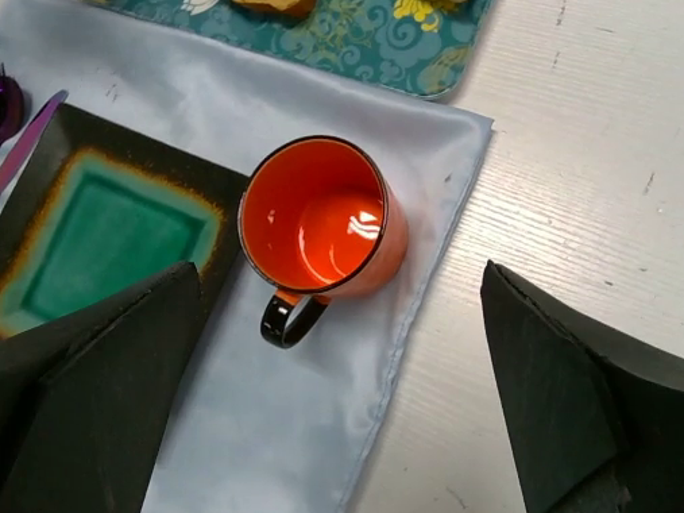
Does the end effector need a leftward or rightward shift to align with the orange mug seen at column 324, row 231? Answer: Left.
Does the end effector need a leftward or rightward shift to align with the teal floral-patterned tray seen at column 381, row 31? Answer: Right.
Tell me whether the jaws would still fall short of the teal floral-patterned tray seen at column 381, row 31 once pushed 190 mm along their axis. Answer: Yes.
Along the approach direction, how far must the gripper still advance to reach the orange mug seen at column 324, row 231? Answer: 0.141 m.
